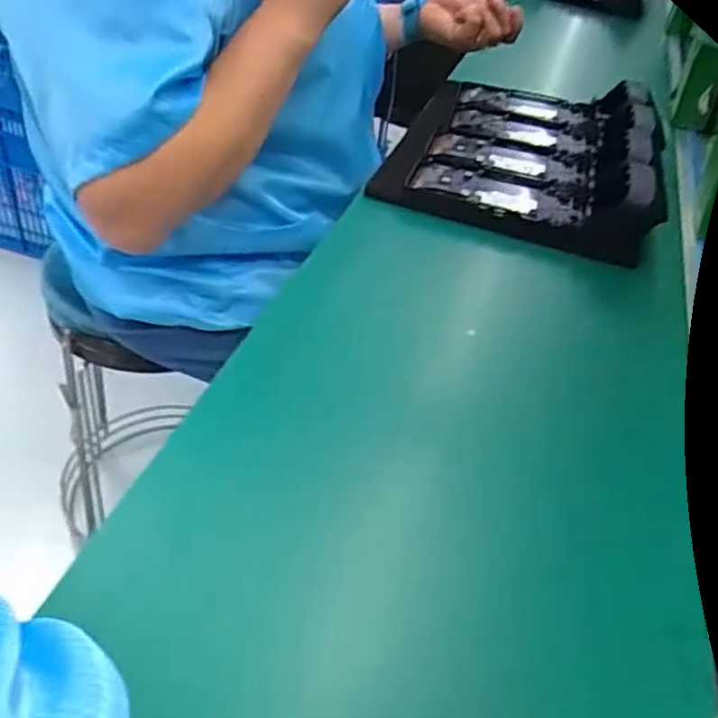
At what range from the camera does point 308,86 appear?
25.05 inches

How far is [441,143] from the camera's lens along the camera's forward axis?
67.7 cm

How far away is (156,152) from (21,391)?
1.46 m

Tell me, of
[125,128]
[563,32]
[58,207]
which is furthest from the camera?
[563,32]

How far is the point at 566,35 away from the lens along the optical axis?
3.570 ft

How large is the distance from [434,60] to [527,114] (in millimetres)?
157

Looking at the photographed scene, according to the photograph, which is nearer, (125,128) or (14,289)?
(125,128)

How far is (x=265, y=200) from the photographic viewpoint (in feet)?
2.23

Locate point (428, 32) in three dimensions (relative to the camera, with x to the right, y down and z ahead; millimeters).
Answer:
(74, -351, 771)

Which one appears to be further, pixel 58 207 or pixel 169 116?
pixel 58 207

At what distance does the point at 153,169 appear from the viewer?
0.54 m

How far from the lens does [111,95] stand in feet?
1.77

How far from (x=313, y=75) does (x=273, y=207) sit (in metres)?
0.12

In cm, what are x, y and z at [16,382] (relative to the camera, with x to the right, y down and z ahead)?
(-85.7, 6.0, 179.3)

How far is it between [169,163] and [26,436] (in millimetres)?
1492

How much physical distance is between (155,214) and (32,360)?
1373mm

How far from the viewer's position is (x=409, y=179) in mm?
620

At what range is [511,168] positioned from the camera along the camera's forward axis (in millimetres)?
659

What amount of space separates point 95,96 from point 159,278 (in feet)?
0.65

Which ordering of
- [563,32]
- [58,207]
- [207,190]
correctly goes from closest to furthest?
[207,190], [58,207], [563,32]

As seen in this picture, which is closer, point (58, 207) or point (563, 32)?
point (58, 207)

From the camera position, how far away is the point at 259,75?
546 mm

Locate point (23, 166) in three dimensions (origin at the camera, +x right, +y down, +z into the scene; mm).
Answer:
(-721, -414, 1542)
